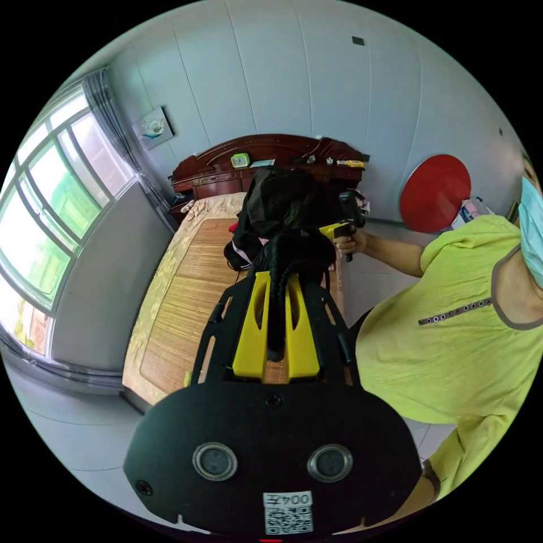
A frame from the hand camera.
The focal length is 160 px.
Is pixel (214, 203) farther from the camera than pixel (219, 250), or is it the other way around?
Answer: pixel (214, 203)
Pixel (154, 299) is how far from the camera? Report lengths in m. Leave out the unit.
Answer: 1.4
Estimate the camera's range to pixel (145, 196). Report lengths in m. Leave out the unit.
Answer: 2.0
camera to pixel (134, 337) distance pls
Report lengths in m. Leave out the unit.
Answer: 1.2
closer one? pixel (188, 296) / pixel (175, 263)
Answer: pixel (188, 296)
